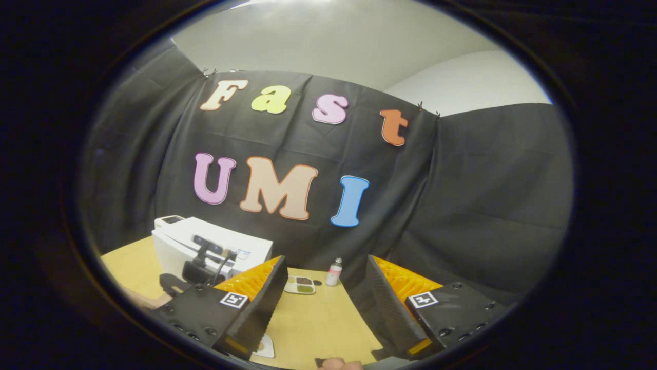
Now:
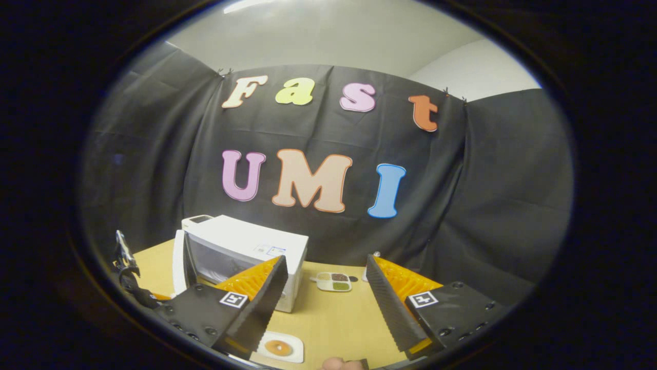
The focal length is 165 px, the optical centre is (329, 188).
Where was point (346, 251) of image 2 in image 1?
[309, 257]
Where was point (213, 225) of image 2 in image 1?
[185, 226]
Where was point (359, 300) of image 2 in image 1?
[322, 302]
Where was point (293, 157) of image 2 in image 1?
[261, 165]
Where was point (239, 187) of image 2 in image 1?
[210, 190]
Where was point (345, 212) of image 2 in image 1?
[309, 220]
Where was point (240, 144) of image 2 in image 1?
[213, 148]
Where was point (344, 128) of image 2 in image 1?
[313, 139]
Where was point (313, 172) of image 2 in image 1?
[280, 181]
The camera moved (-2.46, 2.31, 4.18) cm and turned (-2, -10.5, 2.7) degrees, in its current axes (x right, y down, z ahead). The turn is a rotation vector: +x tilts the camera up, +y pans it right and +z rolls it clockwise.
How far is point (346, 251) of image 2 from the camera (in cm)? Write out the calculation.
Same point in image 1: (309, 257)
Lens distortion: too large to triangulate
Depth by eye ≈ 81.5 cm
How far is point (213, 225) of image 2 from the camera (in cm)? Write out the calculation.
Same point in image 1: (185, 226)
Lens distortion: too large to triangulate
Depth by eye ≈ 49.8 cm
